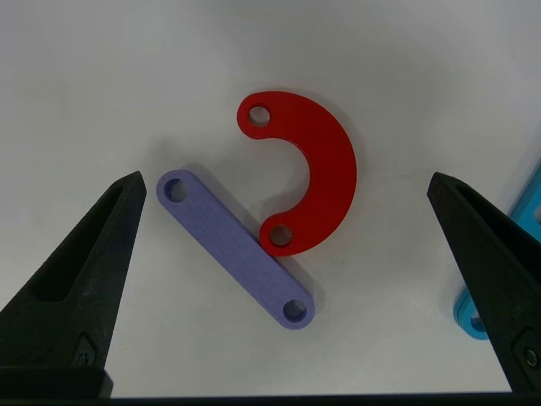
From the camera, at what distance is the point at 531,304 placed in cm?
7.6

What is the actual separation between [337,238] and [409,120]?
5.9cm

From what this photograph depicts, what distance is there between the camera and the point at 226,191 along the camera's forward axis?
0.159 metres

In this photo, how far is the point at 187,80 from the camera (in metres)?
0.156

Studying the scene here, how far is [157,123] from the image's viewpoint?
0.518 ft

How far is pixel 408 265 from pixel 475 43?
0.098 meters

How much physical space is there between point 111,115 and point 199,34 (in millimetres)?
52

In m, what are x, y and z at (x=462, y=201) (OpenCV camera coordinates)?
(0.054, -0.001, 0.102)

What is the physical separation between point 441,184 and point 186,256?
10.7 centimetres

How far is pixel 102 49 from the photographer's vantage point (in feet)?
0.514

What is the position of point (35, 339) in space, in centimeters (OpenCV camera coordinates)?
(-4.3, 2.5, 6.5)

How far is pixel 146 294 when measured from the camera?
0.537 ft

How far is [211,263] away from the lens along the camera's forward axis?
0.531ft

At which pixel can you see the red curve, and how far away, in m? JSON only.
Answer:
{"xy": [319, 168], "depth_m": 0.152}

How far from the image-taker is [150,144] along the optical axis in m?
0.159
